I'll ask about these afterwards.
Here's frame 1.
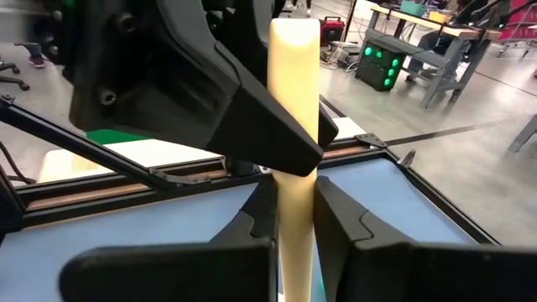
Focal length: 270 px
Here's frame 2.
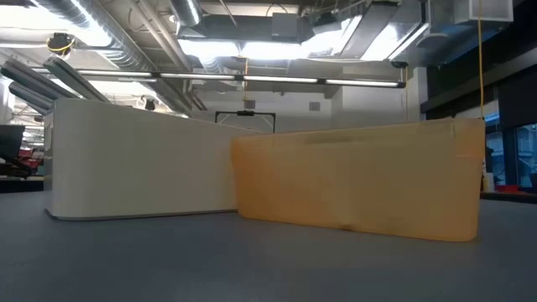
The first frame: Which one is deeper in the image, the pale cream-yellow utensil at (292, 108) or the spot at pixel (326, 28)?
The spot at pixel (326, 28), by depth.

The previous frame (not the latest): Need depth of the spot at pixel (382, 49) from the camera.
Depth: 11.0ft.

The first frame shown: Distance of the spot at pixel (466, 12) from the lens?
Roughly 9.4ft from the viewpoint.

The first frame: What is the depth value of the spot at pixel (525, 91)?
Roughly 12.8ft.

